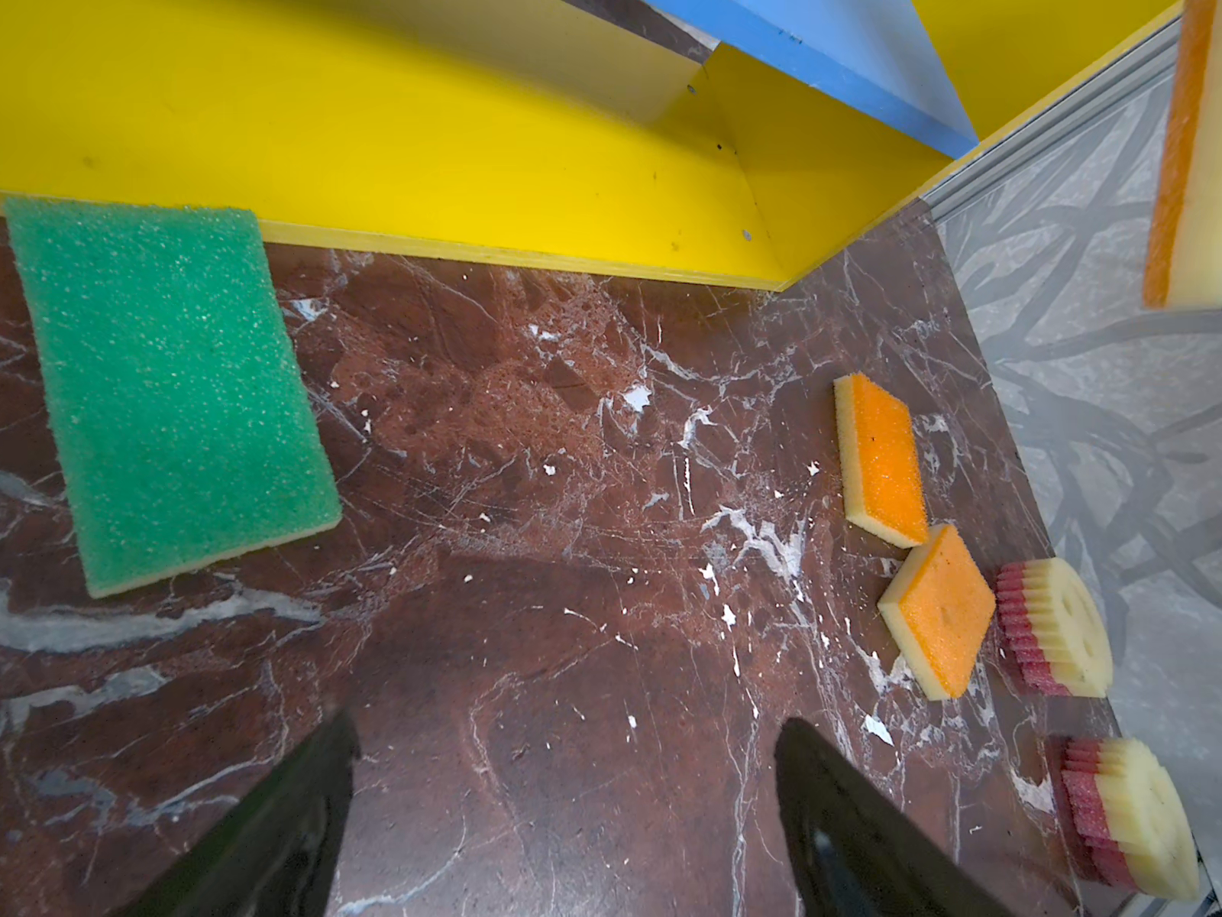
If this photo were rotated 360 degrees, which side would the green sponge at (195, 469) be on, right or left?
Left
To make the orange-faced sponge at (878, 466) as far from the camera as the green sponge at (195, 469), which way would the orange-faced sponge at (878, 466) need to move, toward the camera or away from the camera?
Toward the camera
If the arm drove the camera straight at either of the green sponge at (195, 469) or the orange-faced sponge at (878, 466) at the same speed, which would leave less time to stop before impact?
The green sponge
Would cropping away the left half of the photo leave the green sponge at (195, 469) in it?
No
